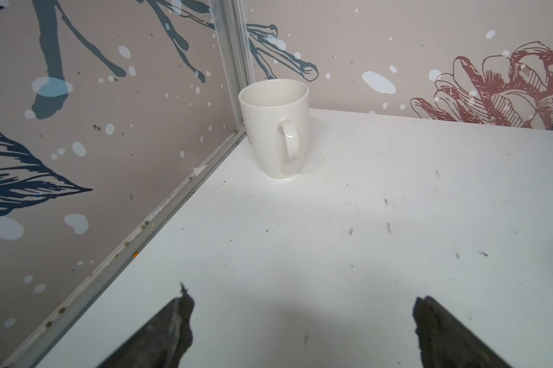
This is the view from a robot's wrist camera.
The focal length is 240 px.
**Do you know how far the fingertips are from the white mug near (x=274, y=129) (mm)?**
192 millimeters

